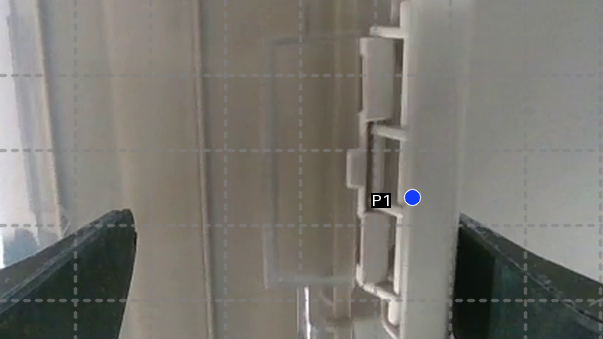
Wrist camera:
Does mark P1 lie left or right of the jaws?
Should be right.
